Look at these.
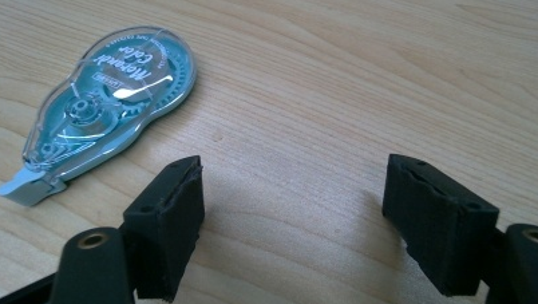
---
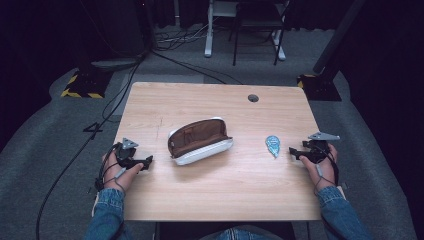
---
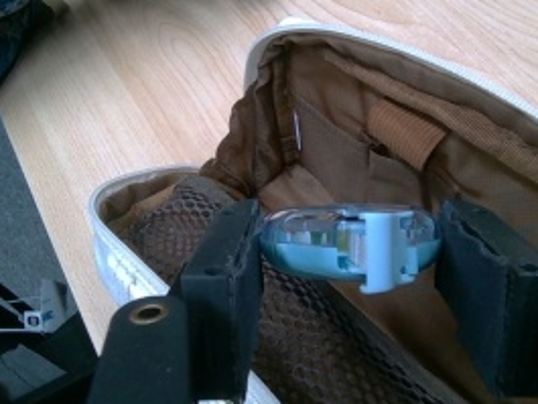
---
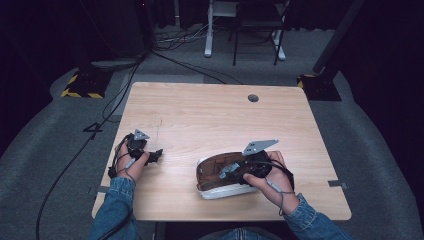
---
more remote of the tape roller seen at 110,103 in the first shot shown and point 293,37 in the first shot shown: Point 293,37 in the first shot shown
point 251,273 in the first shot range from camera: 9.5 cm
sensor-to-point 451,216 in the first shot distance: 6.5 cm
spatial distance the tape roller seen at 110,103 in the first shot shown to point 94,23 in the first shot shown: 7.4 cm
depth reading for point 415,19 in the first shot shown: 16.5 cm
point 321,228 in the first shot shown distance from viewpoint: 10.3 cm
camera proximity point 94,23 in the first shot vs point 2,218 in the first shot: Point 2,218 in the first shot
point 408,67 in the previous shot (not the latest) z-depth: 12.7 cm
